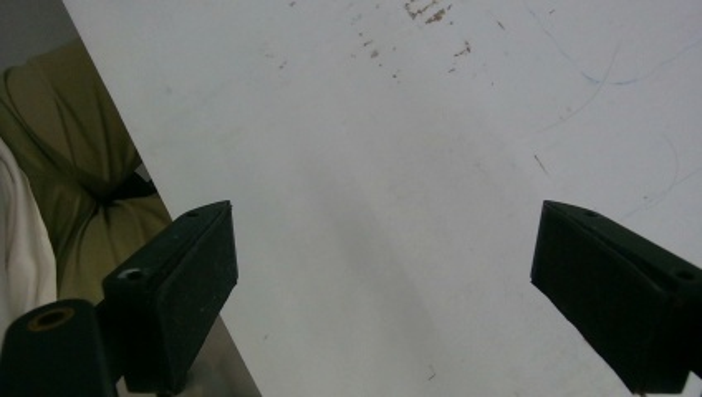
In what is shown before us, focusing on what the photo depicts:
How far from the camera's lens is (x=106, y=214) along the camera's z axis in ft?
1.35

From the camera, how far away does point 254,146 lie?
0.26 metres

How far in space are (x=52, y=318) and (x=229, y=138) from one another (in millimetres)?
209

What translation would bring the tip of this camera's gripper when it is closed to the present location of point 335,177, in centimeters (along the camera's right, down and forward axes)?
(-1.9, -2.0, 13.6)

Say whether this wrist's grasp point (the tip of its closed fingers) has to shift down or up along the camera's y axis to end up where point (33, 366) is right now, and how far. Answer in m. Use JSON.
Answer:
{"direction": "down", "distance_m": 0.017}

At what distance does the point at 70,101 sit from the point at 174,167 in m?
0.26

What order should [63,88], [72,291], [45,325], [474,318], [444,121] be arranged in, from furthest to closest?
[63,88] → [72,291] → [444,121] → [474,318] → [45,325]

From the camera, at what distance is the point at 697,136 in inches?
9.52

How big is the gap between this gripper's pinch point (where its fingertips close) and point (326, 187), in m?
0.14

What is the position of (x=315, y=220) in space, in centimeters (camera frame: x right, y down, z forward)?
(-2.4, 1.5, 24.4)

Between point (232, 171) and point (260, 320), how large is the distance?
0.10 m

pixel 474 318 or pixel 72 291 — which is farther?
pixel 72 291

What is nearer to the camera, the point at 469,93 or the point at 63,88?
the point at 469,93

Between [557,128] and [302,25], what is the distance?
197 mm

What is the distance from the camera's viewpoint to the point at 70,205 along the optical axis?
39.4 cm

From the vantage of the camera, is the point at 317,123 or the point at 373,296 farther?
the point at 317,123

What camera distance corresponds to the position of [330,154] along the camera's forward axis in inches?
9.89

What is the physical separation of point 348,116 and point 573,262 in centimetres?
19.5

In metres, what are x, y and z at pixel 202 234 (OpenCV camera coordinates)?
(-0.033, 0.008, 0.080)

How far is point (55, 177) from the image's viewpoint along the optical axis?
1.283ft

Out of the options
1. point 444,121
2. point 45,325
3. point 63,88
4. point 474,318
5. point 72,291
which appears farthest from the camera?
point 63,88

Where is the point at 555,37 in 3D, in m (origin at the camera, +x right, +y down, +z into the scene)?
(0.148, -0.117, 0.258)

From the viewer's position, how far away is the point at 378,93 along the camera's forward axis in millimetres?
257

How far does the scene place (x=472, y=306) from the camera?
230 mm

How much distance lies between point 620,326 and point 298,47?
0.838ft

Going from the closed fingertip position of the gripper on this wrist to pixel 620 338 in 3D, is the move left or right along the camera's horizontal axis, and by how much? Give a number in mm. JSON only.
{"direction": "right", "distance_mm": 45}

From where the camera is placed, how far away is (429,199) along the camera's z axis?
24.3cm
